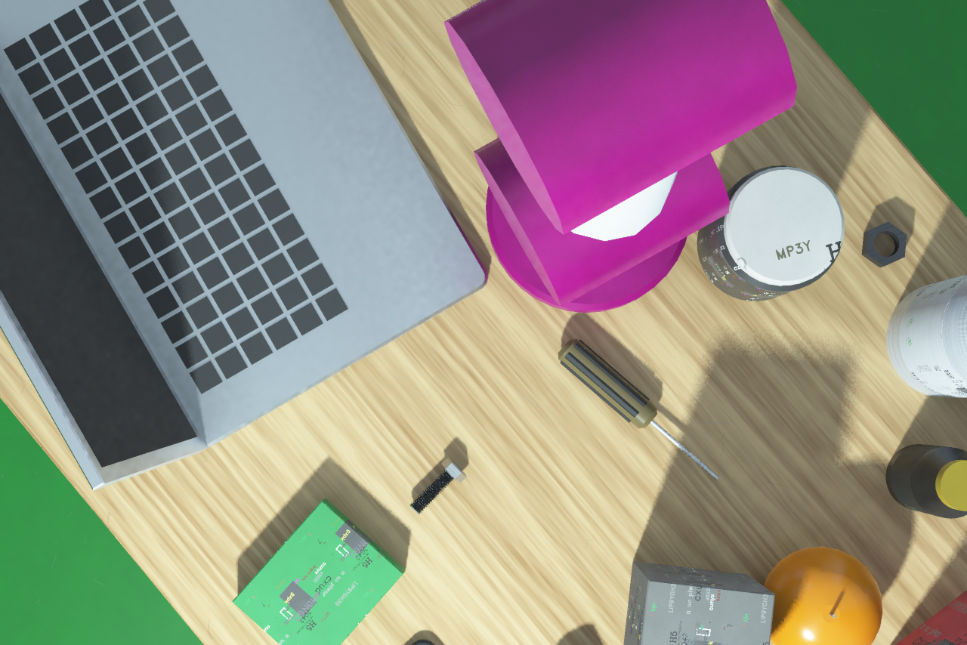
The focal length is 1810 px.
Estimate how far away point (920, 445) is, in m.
1.167
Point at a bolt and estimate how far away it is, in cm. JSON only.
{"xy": [438, 485], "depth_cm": 118.4}
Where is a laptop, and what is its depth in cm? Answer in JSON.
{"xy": [203, 218], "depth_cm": 119.2}
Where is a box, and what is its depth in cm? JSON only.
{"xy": [319, 581], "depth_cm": 116.8}
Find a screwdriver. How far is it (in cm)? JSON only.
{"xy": [616, 390], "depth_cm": 117.9}
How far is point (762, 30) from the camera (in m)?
0.708
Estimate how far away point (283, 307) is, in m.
1.190
